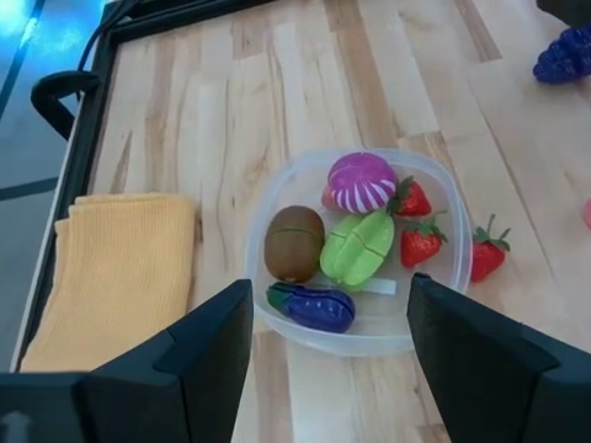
1. How far is the orange cloth located at (115, 277) from where the picture was taken?
approx. 36.9cm
2. Horizontal alignment with the orange cloth located at (115, 277) requires moving which way, left or right?
left
